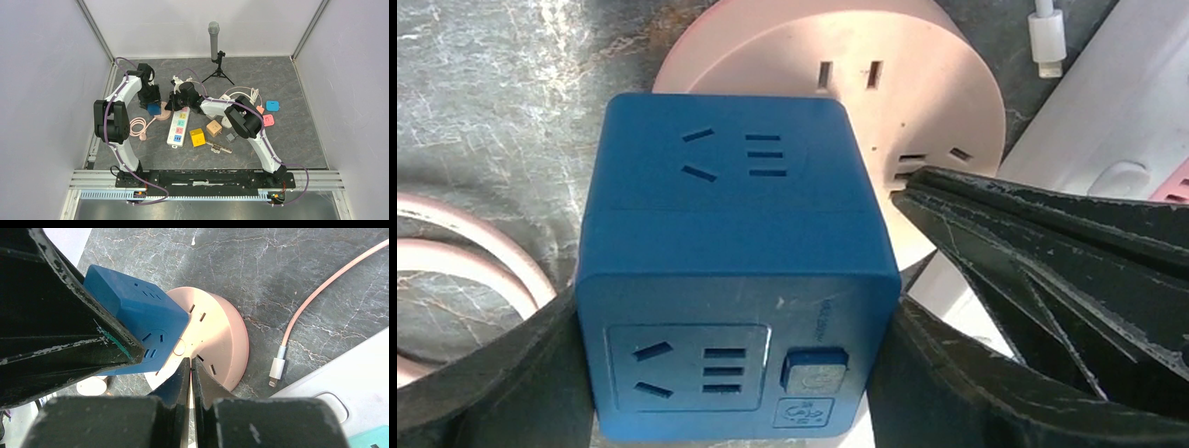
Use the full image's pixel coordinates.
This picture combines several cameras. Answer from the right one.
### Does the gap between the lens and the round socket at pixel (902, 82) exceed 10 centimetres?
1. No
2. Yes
2.

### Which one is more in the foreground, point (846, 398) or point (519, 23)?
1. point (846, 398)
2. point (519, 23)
1.

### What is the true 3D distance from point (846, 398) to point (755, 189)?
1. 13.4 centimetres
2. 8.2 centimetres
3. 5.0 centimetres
3.

